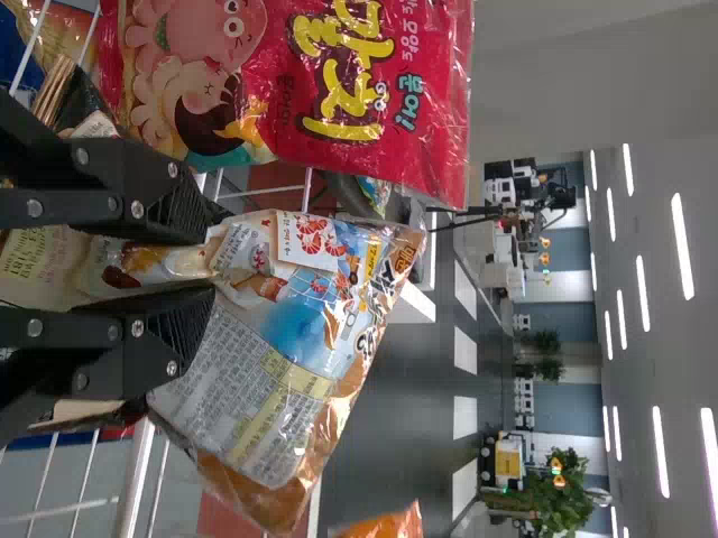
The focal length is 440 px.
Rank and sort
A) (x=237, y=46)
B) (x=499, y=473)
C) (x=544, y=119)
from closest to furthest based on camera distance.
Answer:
(x=237, y=46)
(x=544, y=119)
(x=499, y=473)

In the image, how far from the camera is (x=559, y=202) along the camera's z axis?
198.9cm

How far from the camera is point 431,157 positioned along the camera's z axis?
255 millimetres

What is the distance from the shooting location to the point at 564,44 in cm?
152.9

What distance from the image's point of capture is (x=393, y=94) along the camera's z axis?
242 millimetres

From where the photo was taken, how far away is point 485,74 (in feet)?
5.566

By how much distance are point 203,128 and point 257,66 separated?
0.144 feet

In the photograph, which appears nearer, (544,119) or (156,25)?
(156,25)

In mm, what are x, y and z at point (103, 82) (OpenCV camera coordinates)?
(-151, -107, 254)

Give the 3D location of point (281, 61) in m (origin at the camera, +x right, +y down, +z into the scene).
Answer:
(-0.043, -0.108, 0.230)

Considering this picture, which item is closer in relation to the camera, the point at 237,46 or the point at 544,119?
the point at 237,46

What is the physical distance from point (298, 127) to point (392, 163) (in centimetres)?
5.5

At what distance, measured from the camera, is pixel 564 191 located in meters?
1.982

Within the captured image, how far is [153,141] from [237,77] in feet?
0.199

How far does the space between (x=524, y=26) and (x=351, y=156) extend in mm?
1563

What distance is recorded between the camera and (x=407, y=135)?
24.8cm

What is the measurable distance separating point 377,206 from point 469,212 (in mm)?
1150

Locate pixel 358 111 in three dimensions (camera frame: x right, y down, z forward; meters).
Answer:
(-0.003, -0.084, 0.239)

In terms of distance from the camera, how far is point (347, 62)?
0.234 metres

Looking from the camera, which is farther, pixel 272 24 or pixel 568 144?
pixel 568 144

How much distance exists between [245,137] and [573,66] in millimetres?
1728

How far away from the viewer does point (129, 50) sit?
0.240m

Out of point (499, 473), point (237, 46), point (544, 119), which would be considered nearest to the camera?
point (237, 46)
